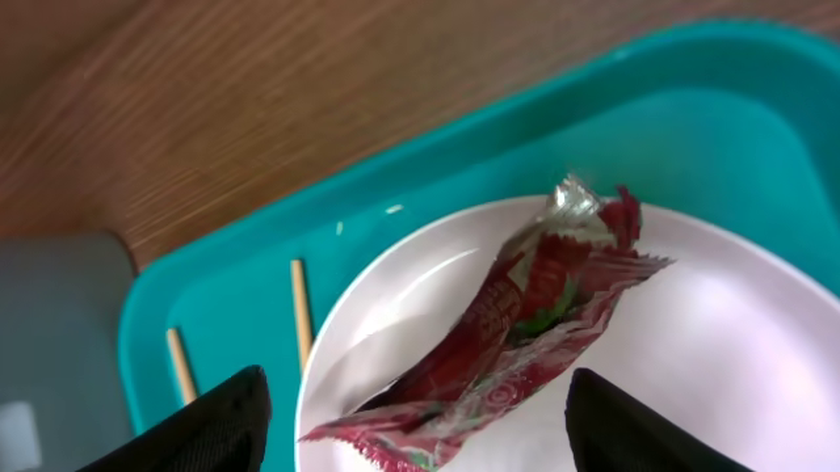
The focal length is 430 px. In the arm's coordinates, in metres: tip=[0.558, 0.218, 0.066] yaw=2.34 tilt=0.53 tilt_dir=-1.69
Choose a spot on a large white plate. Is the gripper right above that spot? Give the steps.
Large white plate: at (735, 367)
Going straight down, the gripper lands at: (451, 353)
Error right in the picture ≈ 0.079 m
Error up in the picture ≈ -0.004 m
Picture right, in the arm's axes = (cos(yaw), sin(yaw)) = (cos(2.34), sin(2.34)) = (-0.696, 0.718)
Picture up, in the arm's axes = (-sin(yaw), cos(yaw)) = (-0.718, -0.696)
Move = error right × picture right + error up × picture up = 0.079 × (-0.696, 0.718) + (-0.004) × (-0.718, -0.696) = (-0.052, 0.060) m
Target = tip + move = (0.558, 0.218) + (-0.052, 0.060) = (0.506, 0.278) m
Length of the move = √((-0.052)² + 0.060²) = 0.079 m
Lined up (within 0.02 m)? 0.079 ≥ 0.02, so no
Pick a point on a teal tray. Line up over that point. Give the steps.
Teal tray: at (352, 234)
Going straight down, the gripper lands at: (451, 353)
Error right in the picture ≈ -0.052 m
Error up in the picture ≈ 0.032 m
Picture right, in the arm's axes = (cos(yaw), sin(yaw)) = (cos(2.34), sin(2.34)) = (-0.696, 0.718)
Picture up, in the arm's axes = (-sin(yaw), cos(yaw)) = (-0.718, -0.696)
Move = error right × picture right + error up × picture up = -0.052 × (-0.696, 0.718) + 0.032 × (-0.718, -0.696) = (0.013, -0.060) m
Target = tip + move = (0.558, 0.218) + (0.013, -0.060) = (0.571, 0.158) m
Length of the move = √(0.013² + (-0.060)²) = 0.061 m
Lined up before moving (within 0.02 m)? 0.061 ≥ 0.02, so no
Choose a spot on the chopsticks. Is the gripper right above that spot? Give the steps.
Chopsticks: at (305, 315)
Going straight down, the gripper lands at: (451, 353)
Error right in the picture ≈ -0.074 m
Error up in the picture ≈ -0.003 m
Picture right, in the arm's axes = (cos(yaw), sin(yaw)) = (cos(2.34), sin(2.34)) = (-0.696, 0.718)
Picture up, in the arm's axes = (-sin(yaw), cos(yaw)) = (-0.718, -0.696)
Move = error right × picture right + error up × picture up = -0.074 × (-0.696, 0.718) + (-0.003) × (-0.718, -0.696) = (0.054, -0.051) m
Target = tip + move = (0.558, 0.218) + (0.054, -0.051) = (0.612, 0.167) m
Length of the move = √(0.054² + (-0.051)²) = 0.074 m
Lined up (within 0.02 m)? 0.074 ≥ 0.02, so no
